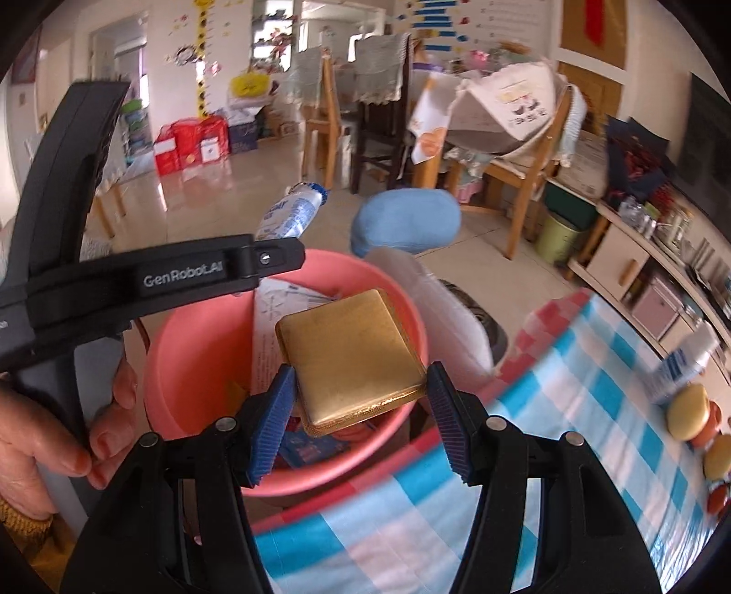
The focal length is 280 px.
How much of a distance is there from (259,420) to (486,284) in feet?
3.863

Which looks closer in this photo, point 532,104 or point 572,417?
point 572,417

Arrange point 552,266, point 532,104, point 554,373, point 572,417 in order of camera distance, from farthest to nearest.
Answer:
point 552,266, point 532,104, point 554,373, point 572,417

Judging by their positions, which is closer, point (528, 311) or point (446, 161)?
point (528, 311)

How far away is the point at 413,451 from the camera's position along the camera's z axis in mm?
187

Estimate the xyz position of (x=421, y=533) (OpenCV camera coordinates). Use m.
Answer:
(0.042, 0.163, 0.139)

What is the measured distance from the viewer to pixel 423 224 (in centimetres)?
52.7

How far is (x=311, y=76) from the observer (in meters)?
1.177

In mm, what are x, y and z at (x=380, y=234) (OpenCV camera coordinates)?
(33, -110, 476)

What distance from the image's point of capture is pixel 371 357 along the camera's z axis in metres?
0.122

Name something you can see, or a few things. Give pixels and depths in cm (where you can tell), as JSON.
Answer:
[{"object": "blue-and-white checked tablecloth", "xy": [579, 388], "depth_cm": 22.9}, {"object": "white bottle", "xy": [680, 366]}, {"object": "flat gold box", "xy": [349, 361], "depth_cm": 12.2}, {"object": "blue cushion", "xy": [407, 224], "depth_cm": 50.5}, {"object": "green bin", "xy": [562, 228], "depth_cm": 112.9}]

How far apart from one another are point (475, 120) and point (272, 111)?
2.562m

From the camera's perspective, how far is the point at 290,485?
123mm

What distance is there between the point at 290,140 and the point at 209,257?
10.869 ft

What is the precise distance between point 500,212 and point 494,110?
94.5cm

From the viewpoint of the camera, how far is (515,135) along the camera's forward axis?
0.871 meters

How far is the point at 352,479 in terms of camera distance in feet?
0.563

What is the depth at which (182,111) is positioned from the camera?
1.946 metres
